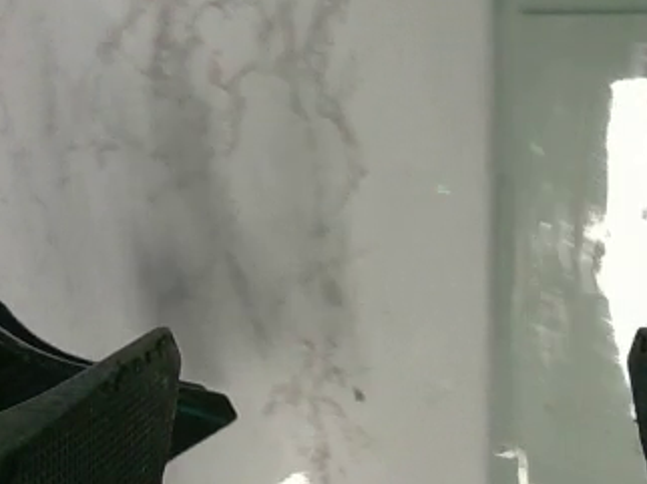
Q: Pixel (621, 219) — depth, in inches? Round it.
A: 10
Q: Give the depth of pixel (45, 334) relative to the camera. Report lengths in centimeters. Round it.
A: 57
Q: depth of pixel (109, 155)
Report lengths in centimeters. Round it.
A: 46
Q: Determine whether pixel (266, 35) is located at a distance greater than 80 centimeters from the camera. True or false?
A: False.
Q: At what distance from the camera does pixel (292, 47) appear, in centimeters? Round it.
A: 35
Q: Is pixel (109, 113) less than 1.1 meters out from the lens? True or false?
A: True.
